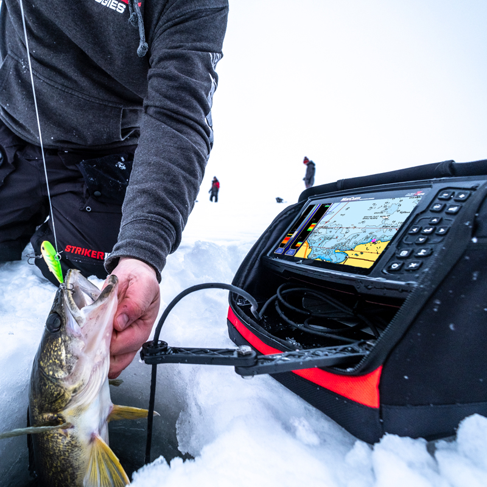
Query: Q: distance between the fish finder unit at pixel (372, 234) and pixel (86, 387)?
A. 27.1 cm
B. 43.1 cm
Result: A.
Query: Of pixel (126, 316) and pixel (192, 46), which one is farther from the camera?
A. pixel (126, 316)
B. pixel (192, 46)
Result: B.
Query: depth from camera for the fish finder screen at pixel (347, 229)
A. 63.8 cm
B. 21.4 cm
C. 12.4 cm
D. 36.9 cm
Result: D.
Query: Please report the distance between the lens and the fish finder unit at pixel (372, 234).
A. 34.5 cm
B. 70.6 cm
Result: A.
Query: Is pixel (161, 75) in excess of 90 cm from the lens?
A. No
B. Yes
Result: A.
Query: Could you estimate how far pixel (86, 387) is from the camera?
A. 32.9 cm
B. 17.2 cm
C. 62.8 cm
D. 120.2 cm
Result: A.
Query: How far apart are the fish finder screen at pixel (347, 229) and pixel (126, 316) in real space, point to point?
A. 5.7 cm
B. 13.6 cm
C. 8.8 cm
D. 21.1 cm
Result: D.
